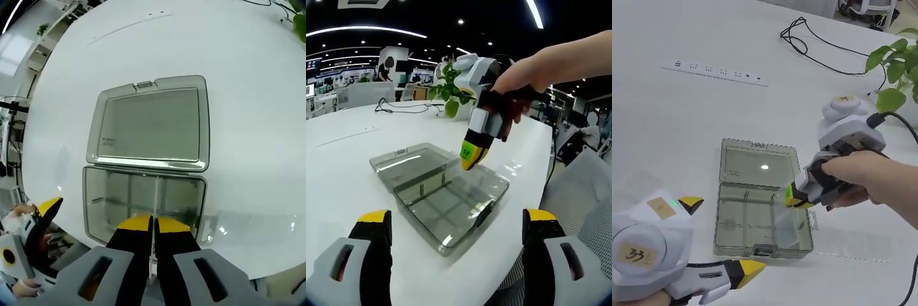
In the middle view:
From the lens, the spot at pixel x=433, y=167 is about 0.268 meters away.
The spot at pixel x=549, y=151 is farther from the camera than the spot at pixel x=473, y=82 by 0.390 meters.
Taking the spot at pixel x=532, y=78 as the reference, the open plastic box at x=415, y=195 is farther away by 0.069 meters.
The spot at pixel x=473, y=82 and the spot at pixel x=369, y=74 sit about 6.170 meters from each other.
